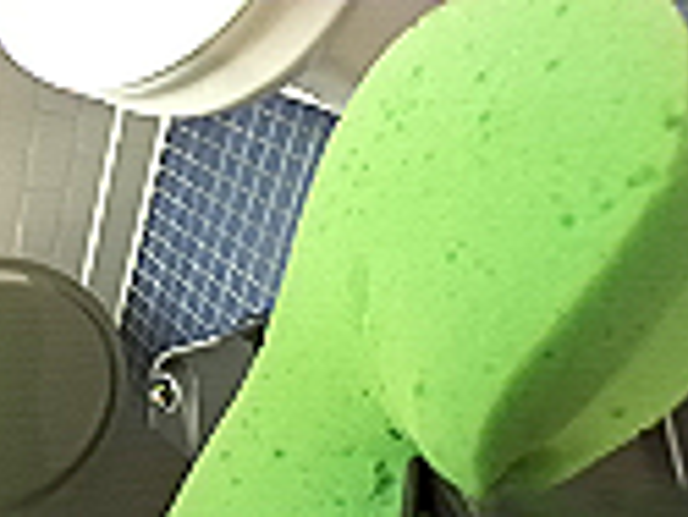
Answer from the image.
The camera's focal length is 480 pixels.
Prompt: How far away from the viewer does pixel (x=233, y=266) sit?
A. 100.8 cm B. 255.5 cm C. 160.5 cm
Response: A

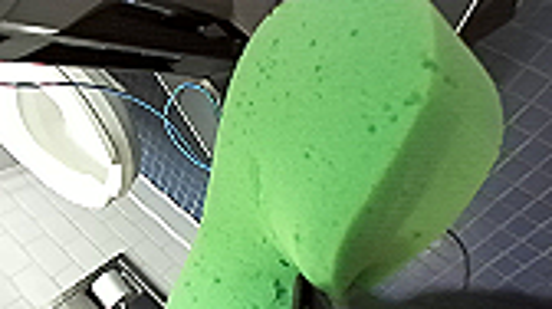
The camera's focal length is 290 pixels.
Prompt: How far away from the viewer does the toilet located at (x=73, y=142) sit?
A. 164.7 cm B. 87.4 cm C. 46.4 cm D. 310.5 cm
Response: B

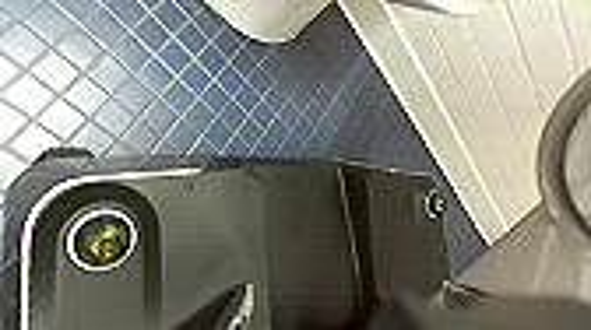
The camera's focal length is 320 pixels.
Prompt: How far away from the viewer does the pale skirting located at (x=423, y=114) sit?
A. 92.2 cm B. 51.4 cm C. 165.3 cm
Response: A

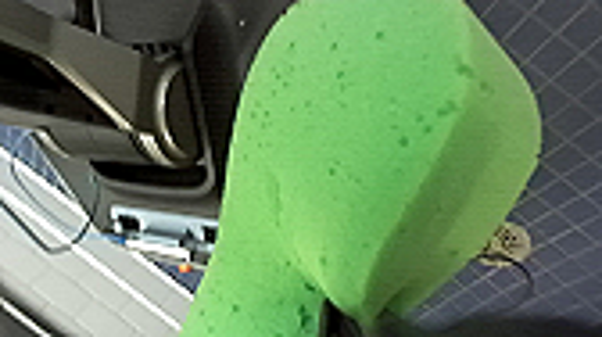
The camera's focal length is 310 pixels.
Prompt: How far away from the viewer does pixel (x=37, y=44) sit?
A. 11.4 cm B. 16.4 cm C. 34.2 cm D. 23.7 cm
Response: D

